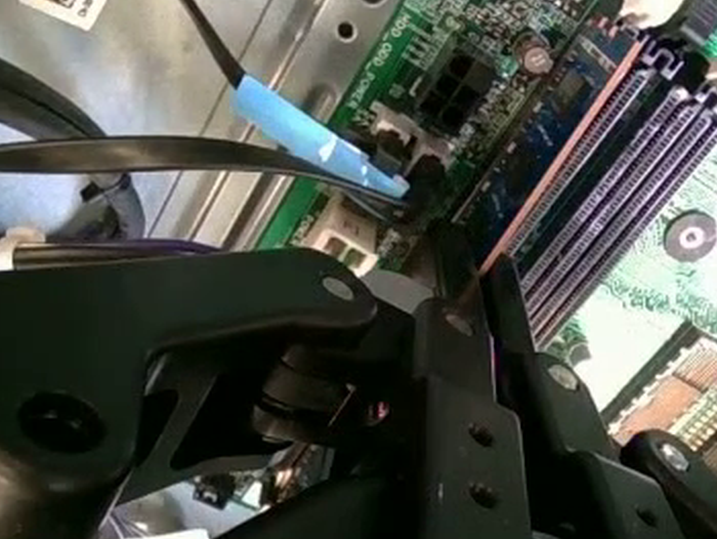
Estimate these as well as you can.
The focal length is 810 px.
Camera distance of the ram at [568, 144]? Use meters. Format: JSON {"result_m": 0.149}
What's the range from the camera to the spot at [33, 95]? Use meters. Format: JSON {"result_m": 0.147}
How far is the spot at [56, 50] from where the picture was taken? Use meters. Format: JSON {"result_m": 0.178}
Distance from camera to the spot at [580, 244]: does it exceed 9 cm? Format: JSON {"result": true}
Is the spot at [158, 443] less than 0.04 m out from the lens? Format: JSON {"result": false}
